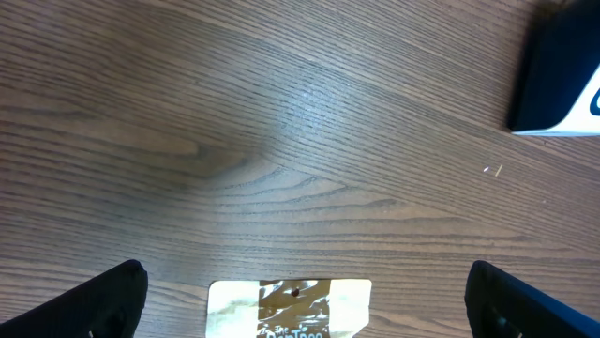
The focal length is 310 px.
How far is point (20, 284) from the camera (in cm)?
23.2
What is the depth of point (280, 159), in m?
0.26
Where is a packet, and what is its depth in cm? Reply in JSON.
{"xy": [303, 308], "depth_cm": 29.8}
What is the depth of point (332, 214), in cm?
28.3
